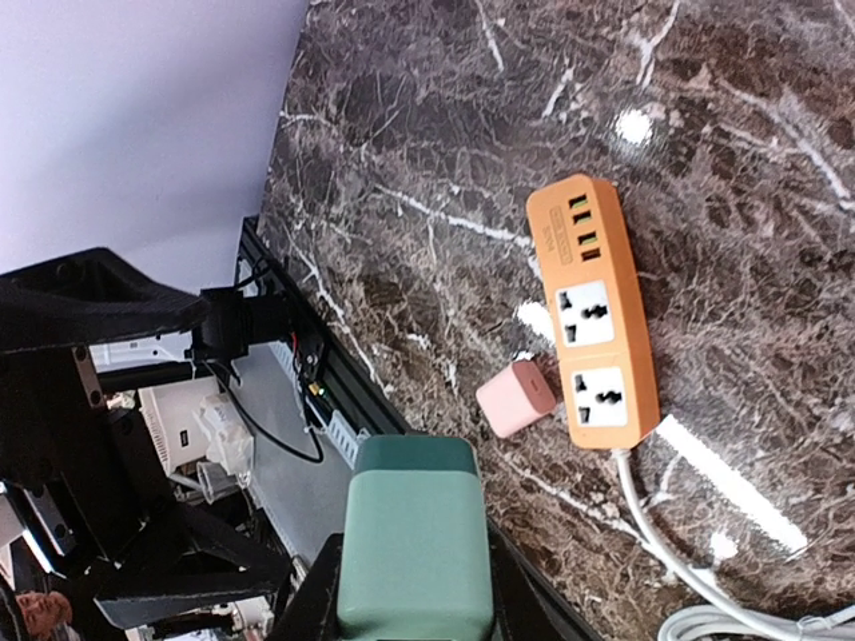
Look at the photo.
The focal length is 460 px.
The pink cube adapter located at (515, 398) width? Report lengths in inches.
About 2.0 inches.
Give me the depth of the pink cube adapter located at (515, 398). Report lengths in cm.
About 30.0 centimeters.
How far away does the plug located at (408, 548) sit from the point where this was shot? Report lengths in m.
About 0.072 meters.
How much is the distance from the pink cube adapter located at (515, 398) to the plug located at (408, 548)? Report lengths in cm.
About 23.9 centimeters.
